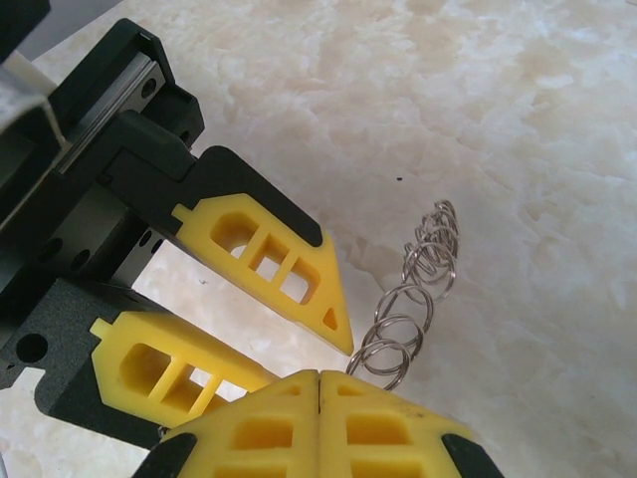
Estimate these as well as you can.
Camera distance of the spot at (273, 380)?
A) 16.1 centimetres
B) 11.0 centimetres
B

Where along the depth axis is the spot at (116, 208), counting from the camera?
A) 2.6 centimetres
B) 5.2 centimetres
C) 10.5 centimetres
C

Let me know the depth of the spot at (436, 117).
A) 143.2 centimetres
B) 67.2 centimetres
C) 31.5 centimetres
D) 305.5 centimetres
C

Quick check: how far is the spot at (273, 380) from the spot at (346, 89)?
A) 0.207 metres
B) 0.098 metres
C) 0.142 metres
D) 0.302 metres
D

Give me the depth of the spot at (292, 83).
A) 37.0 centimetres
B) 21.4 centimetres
A

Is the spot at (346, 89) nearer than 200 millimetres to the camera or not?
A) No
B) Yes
A

